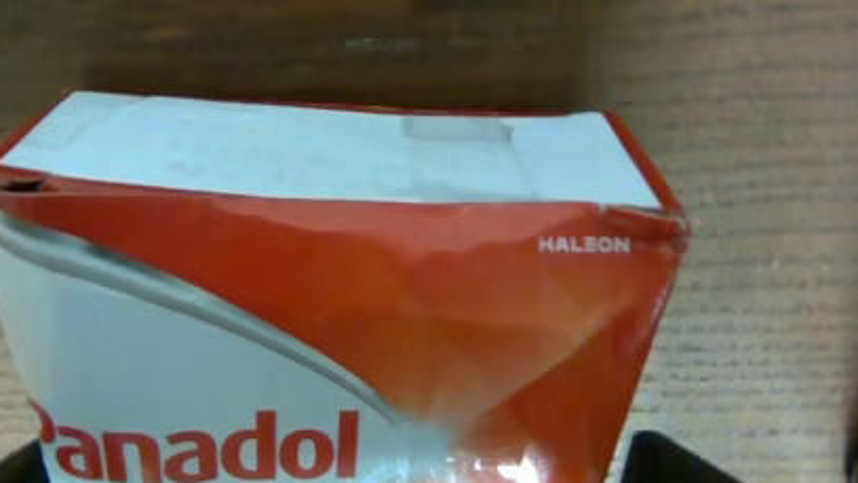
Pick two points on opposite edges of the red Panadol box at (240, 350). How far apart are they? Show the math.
Real span: about 6.4 cm
Opposite edges: (11, 350), (648, 350)
Span in the image = 648 - 11 = 637 px
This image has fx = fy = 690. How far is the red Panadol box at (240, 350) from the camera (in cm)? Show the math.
Depth = focal length * real span / span in the image = 690 * 6.4 / 637 = 6.9 cm
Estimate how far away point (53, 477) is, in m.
0.072
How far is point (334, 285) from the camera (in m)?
0.064
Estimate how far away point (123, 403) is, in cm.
6.7
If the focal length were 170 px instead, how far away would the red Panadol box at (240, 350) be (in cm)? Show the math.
Depth = focal length * real span / span in the image = 170 * 6.4 / 637 = 1.7 cm
